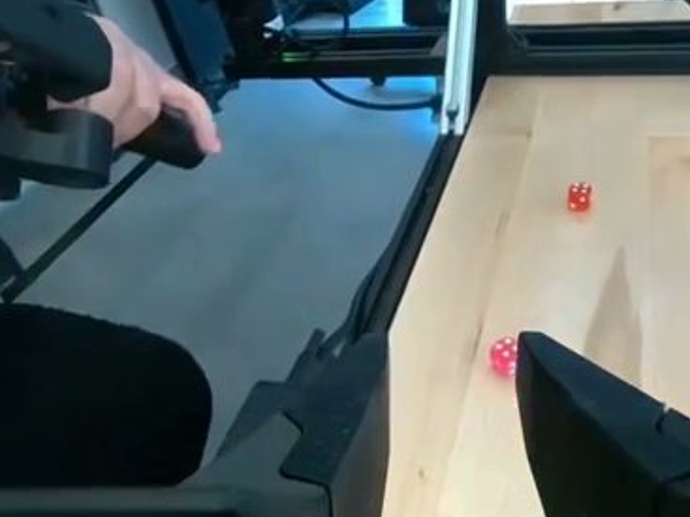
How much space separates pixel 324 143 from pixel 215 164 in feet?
1.311

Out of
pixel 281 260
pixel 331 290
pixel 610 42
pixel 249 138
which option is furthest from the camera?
pixel 249 138

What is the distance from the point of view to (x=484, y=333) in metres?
0.327

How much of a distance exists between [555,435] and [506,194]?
0.353 meters

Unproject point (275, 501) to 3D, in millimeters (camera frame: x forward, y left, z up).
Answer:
(44, 5, -17)

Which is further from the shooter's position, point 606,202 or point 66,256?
point 66,256

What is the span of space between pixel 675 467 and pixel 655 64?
536mm

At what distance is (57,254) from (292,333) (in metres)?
0.916

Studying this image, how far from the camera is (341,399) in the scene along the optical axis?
0.078 m

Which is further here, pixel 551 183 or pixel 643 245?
pixel 551 183

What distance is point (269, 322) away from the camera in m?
1.550

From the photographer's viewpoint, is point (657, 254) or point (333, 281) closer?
point (657, 254)

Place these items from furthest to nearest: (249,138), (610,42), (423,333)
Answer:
(249,138) > (610,42) > (423,333)

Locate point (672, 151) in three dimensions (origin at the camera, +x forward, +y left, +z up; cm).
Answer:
(41.7, -23.7, 7.8)

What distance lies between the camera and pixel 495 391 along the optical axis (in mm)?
297

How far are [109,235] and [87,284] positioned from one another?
0.761ft

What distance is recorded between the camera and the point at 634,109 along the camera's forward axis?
0.468 metres

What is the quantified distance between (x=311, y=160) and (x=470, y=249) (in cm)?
178.3

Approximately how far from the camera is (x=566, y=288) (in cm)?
33.8

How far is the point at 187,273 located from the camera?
177.0 centimetres

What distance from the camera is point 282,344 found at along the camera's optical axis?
1478 mm

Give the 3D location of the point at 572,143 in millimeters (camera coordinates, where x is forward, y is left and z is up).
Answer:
(448, -174, 88)

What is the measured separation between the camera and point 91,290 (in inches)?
70.85
